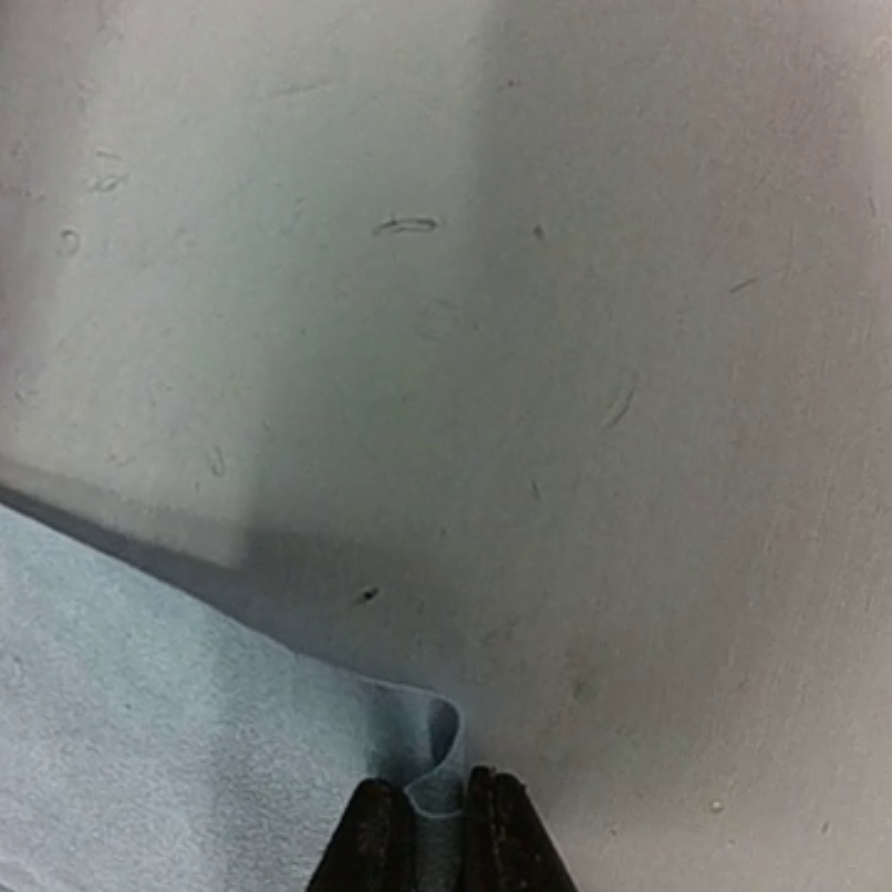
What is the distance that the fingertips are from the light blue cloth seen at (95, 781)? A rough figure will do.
5 centimetres.
